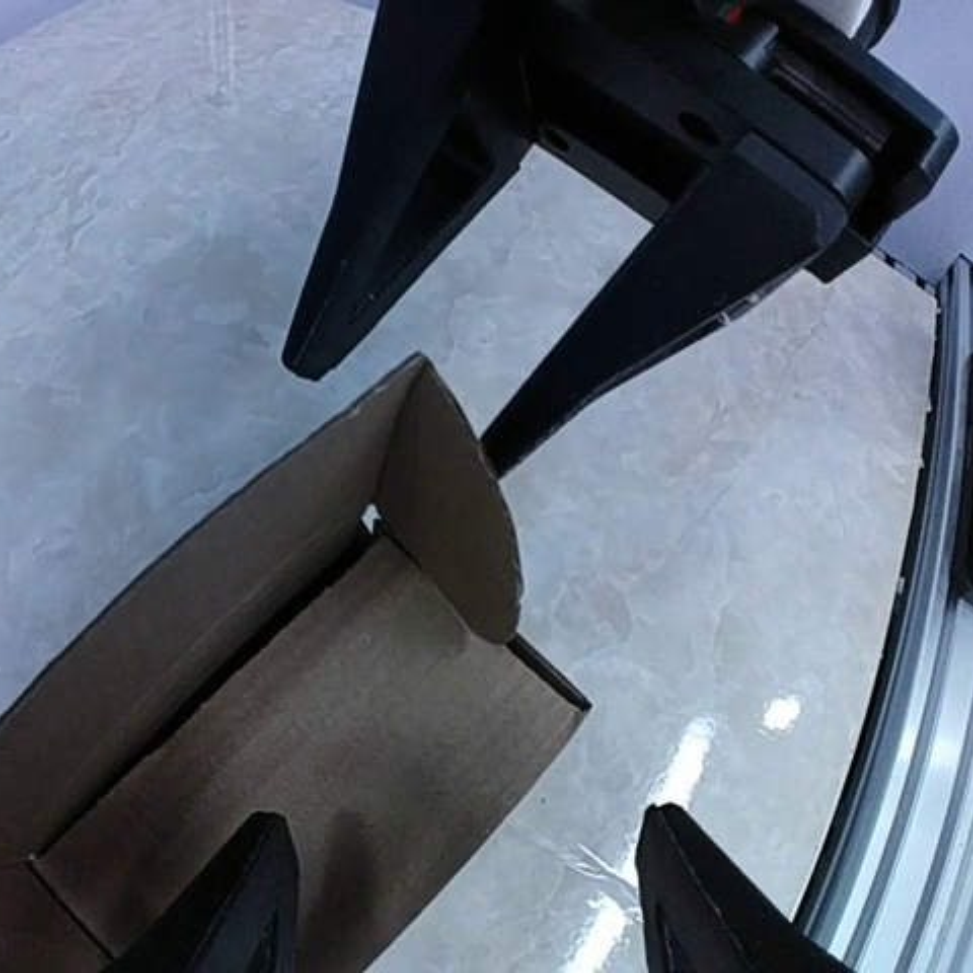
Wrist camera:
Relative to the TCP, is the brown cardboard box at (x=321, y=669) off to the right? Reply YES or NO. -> NO
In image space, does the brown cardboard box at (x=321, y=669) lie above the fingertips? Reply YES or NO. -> YES.
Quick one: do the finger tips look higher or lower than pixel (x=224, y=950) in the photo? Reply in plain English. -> The finger tips are higher in the photo.
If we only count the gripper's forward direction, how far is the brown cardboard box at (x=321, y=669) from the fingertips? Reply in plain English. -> 0.048 m forward.
